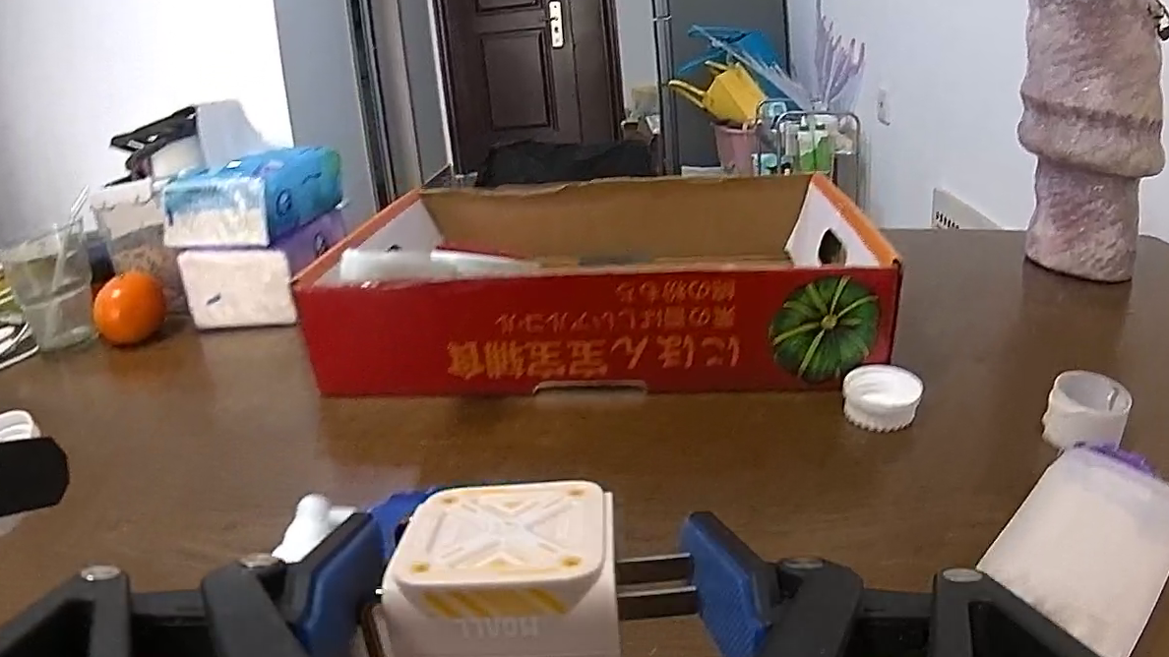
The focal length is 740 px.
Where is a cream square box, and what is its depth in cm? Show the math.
Position in the image: (506, 589)
Endpoints: (380, 606), (616, 593)
Apparent size = √((616 − 380)² + (606 − 593)²) = 236 px
True size ≈ 3.8 cm
Depth = focal length × true size ÷ apparent size = 740 × 3.8 ÷ 236 = 11.9 cm
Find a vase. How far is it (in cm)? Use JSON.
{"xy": [1091, 137], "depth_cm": 42.4}
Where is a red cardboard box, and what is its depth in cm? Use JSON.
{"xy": [599, 324], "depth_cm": 37.3}
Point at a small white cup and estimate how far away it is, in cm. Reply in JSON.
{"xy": [1086, 407], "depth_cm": 27.7}
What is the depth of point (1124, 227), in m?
0.449
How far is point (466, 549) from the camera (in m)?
0.121
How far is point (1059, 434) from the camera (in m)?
0.291
